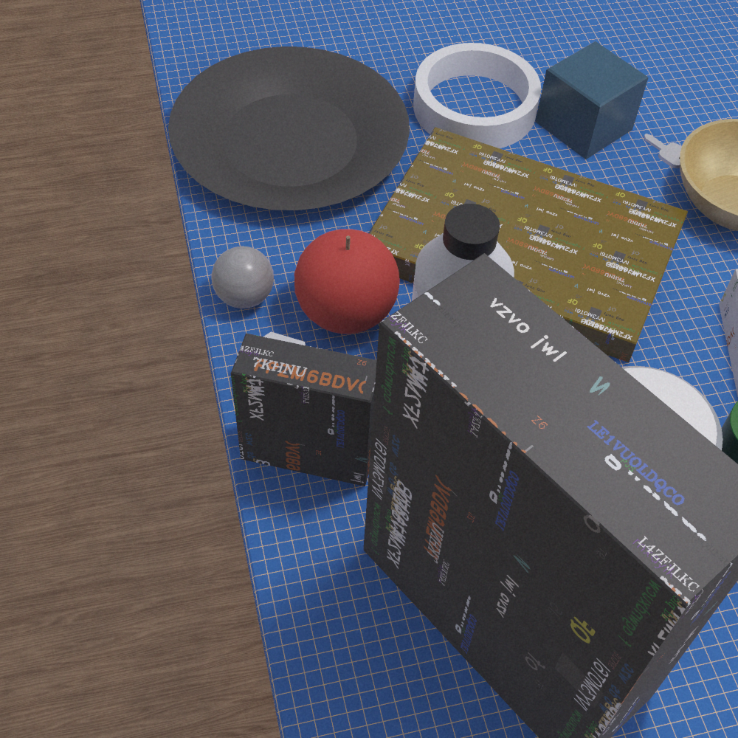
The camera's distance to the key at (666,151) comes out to 80.2 cm.
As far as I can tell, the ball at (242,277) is 67.4 cm from the camera.
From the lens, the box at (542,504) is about 41.3 cm away.
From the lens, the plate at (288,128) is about 80.1 cm away.
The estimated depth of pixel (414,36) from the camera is 87.5 cm.
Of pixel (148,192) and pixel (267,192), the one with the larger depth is pixel (148,192).
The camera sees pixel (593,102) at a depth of 75.9 cm.
